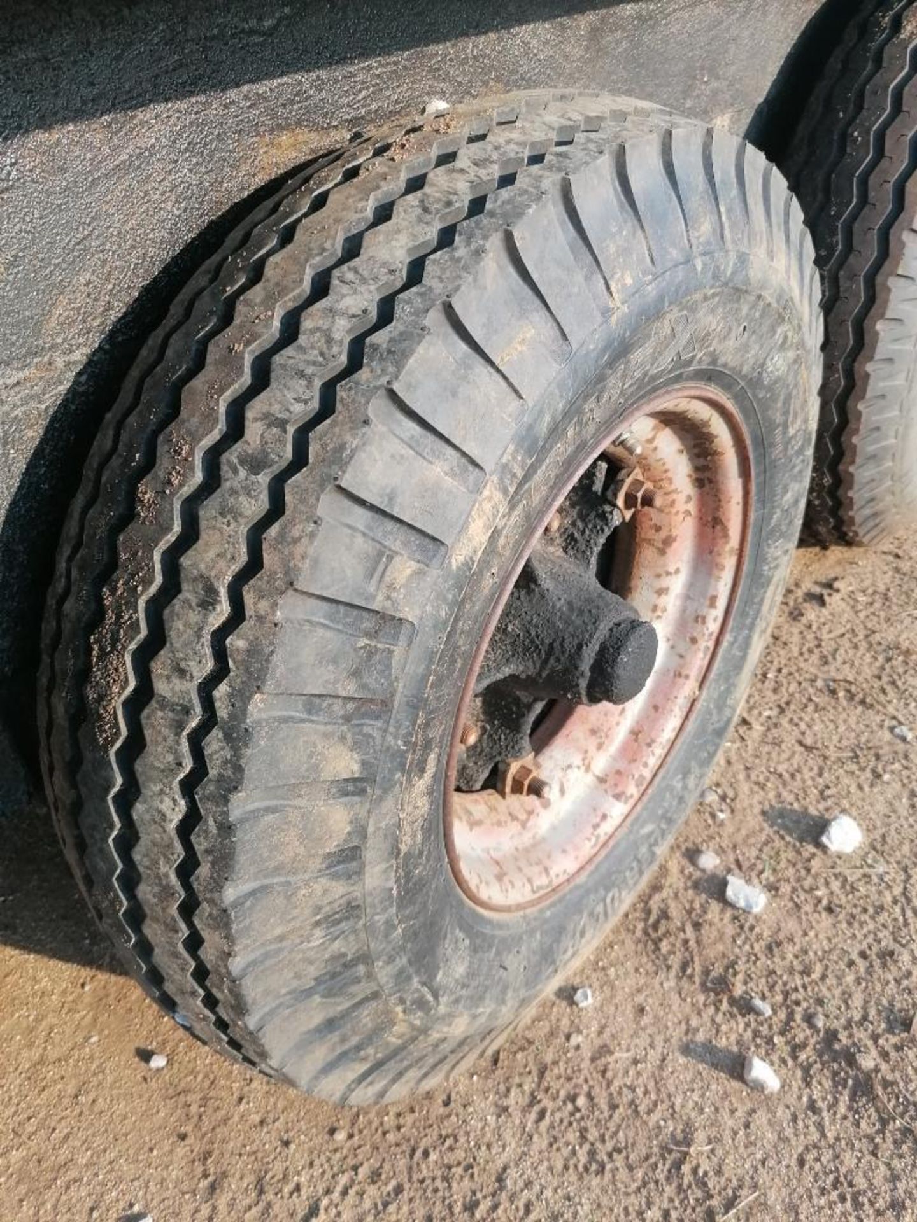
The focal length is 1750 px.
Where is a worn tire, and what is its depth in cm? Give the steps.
Location: (384, 564)
Edges: (186, 1018), (597, 102)
Size in pixels = √((597 - 186)² + (1018 - 102)²) = 1004 px
True size ≈ 74.0 cm
Depth = focal length · true size / size in pixels = 1750 · 74.0 / 1004 = 129.0 cm
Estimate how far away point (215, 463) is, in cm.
124.1
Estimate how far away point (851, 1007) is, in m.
1.780
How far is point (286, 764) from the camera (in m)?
1.257
